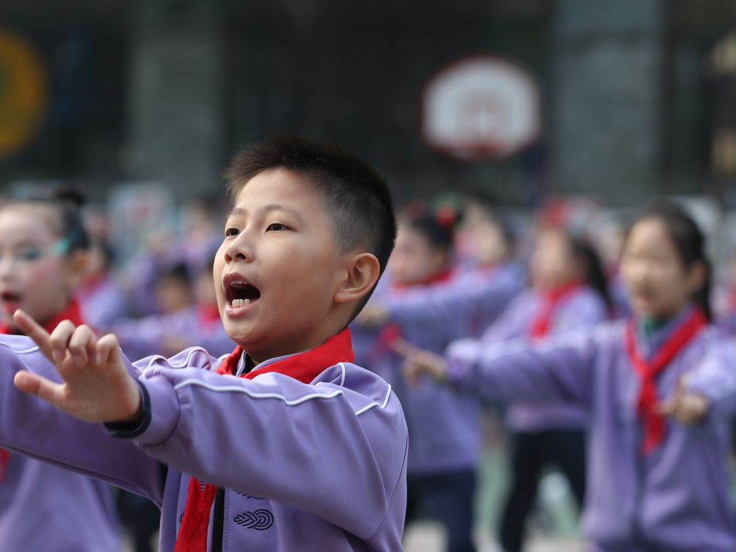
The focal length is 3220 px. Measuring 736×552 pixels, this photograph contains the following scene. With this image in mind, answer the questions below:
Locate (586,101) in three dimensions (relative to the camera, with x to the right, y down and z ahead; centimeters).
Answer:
(220, -176, 3258)

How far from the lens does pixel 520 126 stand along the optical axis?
3268 centimetres

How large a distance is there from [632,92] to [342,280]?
27.5 m

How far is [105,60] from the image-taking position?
37.1 meters

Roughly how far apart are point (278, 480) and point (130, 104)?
3235 centimetres

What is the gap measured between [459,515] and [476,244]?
6770 mm

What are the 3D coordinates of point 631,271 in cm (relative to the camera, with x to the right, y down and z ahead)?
(74, -1, 905)

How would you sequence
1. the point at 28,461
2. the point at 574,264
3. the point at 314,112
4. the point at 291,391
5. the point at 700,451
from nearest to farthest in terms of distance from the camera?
the point at 291,391, the point at 28,461, the point at 700,451, the point at 574,264, the point at 314,112

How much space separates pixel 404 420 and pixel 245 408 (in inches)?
25.5

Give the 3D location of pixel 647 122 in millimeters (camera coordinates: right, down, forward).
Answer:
(2787, -1530, 32287)

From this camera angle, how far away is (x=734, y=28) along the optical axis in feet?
106

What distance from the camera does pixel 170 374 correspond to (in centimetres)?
439

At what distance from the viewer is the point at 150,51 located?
35.4 m

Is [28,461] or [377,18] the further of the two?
[377,18]

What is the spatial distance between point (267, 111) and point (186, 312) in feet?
60.9

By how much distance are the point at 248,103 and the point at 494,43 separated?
3.13m

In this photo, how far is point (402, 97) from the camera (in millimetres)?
34986

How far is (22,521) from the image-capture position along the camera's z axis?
719cm

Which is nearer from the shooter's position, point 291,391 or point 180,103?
point 291,391

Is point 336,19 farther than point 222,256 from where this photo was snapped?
Yes

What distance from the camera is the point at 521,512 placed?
15622mm

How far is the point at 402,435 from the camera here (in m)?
4.94

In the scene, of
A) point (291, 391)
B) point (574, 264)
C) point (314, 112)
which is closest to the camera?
point (291, 391)
